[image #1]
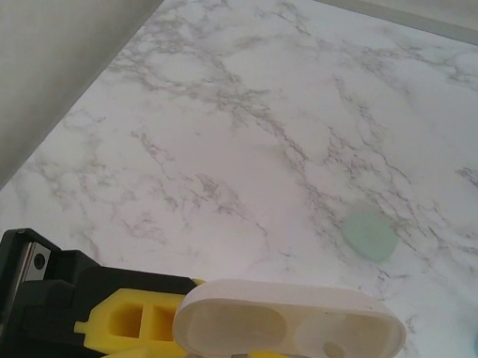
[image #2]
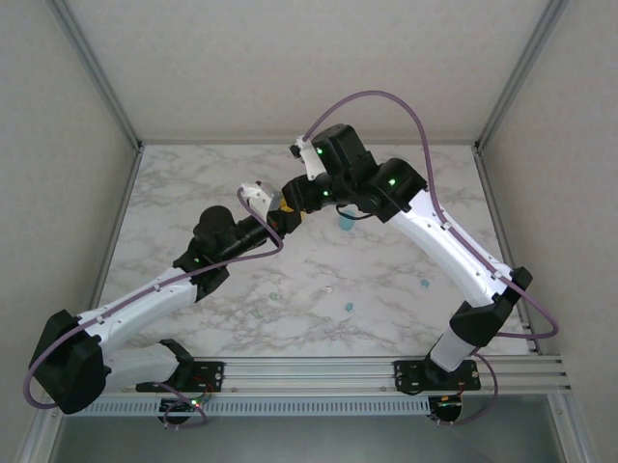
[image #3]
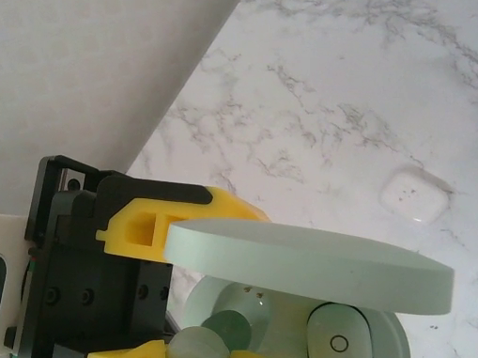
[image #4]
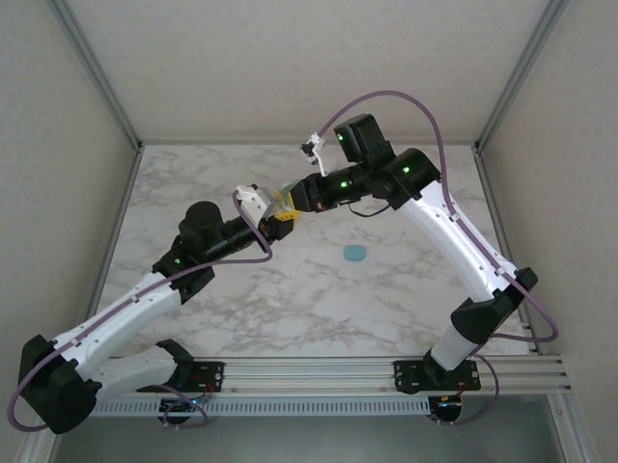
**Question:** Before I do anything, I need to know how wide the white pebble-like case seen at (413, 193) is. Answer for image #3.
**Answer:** 40 mm

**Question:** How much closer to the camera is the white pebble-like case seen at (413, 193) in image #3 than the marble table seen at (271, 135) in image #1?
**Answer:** 139 mm

